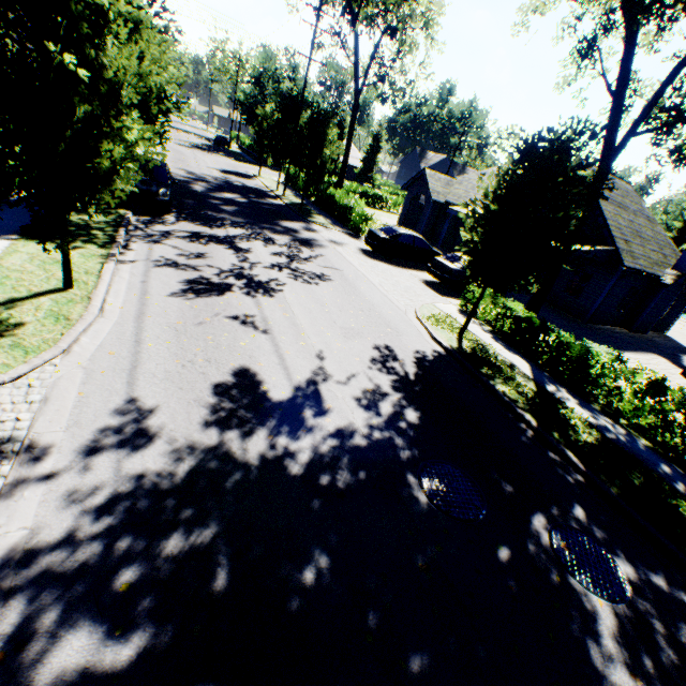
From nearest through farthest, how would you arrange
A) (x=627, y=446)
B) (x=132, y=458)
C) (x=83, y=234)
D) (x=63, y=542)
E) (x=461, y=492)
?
(x=63, y=542), (x=132, y=458), (x=461, y=492), (x=627, y=446), (x=83, y=234)

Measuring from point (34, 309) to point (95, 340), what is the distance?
135 centimetres

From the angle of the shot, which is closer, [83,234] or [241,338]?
[241,338]

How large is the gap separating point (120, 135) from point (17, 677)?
6424mm

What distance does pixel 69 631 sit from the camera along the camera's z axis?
9.46ft

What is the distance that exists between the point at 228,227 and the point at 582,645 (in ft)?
53.1

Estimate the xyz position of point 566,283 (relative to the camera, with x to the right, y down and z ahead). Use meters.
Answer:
(13.31, -3.54, 20.42)

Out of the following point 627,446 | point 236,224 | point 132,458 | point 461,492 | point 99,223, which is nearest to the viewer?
point 132,458

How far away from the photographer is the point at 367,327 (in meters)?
10.2

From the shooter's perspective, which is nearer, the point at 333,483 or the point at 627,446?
the point at 333,483

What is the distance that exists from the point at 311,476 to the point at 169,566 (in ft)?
6.56

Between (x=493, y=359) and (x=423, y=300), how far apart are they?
14.3 ft

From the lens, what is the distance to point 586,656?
3.94m

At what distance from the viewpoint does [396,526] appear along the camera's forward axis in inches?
184

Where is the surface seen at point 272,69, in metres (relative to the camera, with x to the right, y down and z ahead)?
(-9.97, -38.87, 48.69)

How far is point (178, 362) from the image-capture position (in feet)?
20.7

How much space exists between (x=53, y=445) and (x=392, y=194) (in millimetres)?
62988

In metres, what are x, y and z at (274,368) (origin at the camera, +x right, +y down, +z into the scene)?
(-1.39, 0.52, 7.03)

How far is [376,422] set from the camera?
6.46 m

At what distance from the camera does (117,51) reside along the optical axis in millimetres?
5184

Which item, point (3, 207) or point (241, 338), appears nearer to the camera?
point (241, 338)

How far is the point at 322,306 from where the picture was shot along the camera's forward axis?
34.7 feet

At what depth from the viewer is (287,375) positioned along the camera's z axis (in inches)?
273
